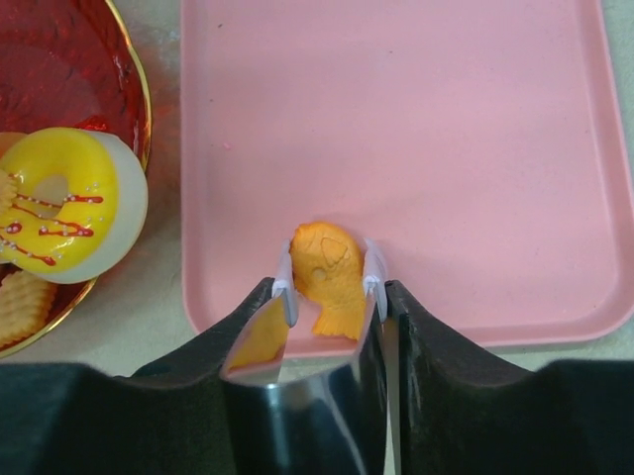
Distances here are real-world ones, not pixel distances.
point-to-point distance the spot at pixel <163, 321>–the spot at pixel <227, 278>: 4.1 centimeters.
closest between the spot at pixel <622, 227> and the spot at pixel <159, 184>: The spot at pixel <622, 227>.
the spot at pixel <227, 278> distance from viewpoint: 22.6 centimeters.
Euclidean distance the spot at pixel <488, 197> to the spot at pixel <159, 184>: 17.6 centimeters.
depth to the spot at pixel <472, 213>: 21.3 centimeters.
